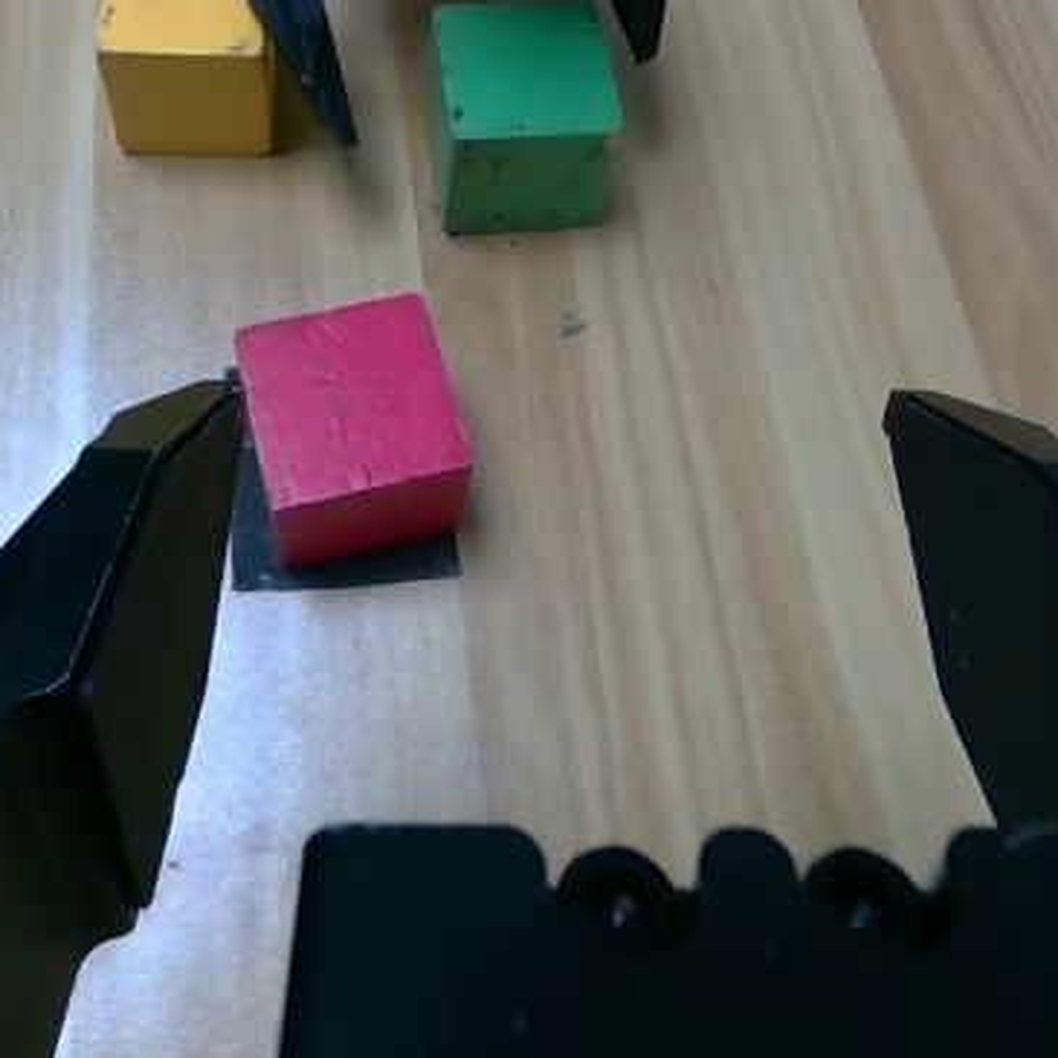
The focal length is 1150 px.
Which way would a fan aimed from the red block near (355, 415) at the yellow block near (186, 53) push the air, right or left as seen by the camera?
left

Numbering the items starting from the image's right edge, which gets number 1, the yellow block near (186, 53) or the red block near (355, 415)?
the red block

Looking from the bottom of the picture upward, is the red block near (355, 415) seen earlier than the yellow block near (186, 53)?
yes

